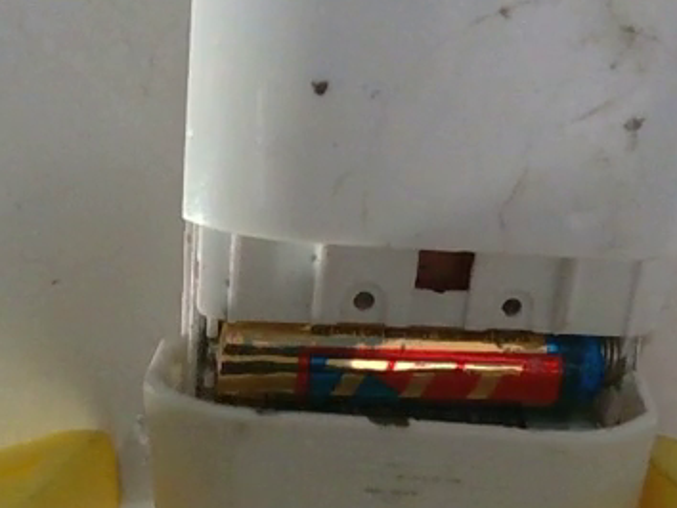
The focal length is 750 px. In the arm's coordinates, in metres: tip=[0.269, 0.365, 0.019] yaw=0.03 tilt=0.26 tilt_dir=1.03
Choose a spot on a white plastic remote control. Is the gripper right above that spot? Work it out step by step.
White plastic remote control: pixel (456, 29)
Spot straight below the gripper: (366, 468)
Offset right in the picture ≈ 0.006 m
Offset up in the picture ≈ 0.054 m
Picture right, in the arm's axes = (cos(yaw), sin(yaw)) = (cos(0.03), sin(0.03)) = (1.000, 0.030)
Picture up, in the arm's axes = (-sin(yaw), cos(yaw)) = (-0.030, 1.000)
Move = offset right × picture right + offset up × picture up = 0.006 × (1.000, 0.030) + 0.054 × (-0.030, 1.000) = (0.004, 0.054) m
Goal = tip + move = (0.269, 0.365) + (0.004, 0.054) = (0.273, 0.419) m
Distance to move = √(0.004² + 0.054²) = 0.054 m
Lined up (within 0.02 m)? 0.054 ≥ 0.02, so no
